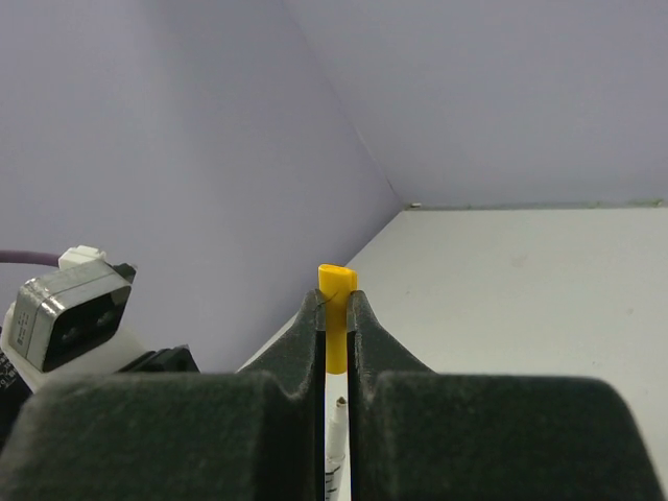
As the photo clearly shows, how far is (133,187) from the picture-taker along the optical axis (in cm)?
67.8

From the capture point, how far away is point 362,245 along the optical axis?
91.7cm

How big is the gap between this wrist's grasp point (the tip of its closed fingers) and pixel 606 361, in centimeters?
34.9

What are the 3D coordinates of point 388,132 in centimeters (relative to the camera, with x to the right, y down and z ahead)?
(9.6, -24.8, 81.9)

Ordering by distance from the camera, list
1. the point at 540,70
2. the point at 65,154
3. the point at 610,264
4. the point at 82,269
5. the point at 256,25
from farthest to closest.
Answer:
the point at 256,25 > the point at 65,154 > the point at 540,70 > the point at 610,264 > the point at 82,269

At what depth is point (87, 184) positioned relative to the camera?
0.64m

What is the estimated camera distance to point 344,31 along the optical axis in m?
0.71

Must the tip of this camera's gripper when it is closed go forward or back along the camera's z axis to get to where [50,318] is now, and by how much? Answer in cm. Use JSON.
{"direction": "forward", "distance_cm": 2.4}

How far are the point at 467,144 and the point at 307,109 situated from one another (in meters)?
0.33

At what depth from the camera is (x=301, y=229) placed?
2.749 feet

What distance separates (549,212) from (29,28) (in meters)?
0.81

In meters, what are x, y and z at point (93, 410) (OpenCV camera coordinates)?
(-0.020, 0.013, 0.033)

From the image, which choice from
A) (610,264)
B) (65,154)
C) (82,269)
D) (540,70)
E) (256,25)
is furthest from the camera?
(256,25)

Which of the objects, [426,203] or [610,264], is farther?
[426,203]

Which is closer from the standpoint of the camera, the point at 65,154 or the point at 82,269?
the point at 82,269

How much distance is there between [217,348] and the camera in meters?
0.77

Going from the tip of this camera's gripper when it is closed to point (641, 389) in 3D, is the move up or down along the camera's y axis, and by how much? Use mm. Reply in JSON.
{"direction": "down", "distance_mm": 97}

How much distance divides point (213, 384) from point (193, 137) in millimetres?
759

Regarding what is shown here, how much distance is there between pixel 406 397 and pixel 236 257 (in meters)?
0.77

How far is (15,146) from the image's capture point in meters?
0.59

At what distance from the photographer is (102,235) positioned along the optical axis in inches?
26.08

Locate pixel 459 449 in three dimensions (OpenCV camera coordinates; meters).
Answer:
(0.009, 0.015, 0.031)

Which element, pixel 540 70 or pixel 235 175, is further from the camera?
pixel 235 175

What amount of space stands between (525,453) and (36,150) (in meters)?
0.76

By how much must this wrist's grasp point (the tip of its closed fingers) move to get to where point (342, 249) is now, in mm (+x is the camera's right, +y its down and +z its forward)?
(5, -29, 742)

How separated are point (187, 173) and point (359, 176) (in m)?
0.36

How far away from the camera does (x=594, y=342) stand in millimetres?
401
